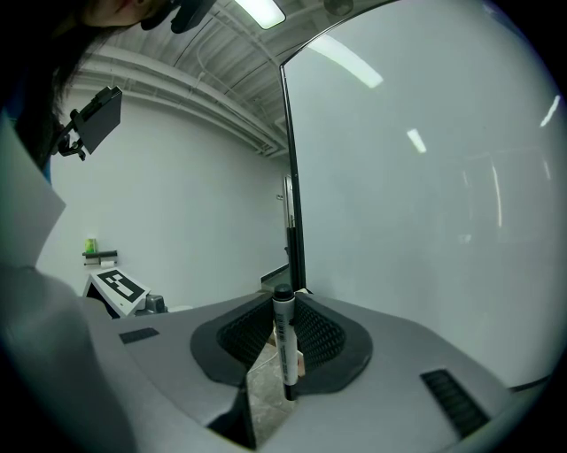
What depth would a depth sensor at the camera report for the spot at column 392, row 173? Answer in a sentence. Its depth is about 0.152m.
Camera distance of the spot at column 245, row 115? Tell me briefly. Somewhere near 1.313m.
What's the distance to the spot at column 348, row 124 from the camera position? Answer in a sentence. I'd estimate 0.187m.
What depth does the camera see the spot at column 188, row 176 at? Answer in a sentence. Its depth is about 1.199m.
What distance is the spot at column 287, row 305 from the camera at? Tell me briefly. Maybe 0.092m.
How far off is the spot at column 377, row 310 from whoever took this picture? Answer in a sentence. It's 0.168m away.
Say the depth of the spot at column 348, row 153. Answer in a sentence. The camera is 0.196m from the spot at column 348, row 153.
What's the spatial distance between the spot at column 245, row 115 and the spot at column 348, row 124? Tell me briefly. Looks like 1.729m.
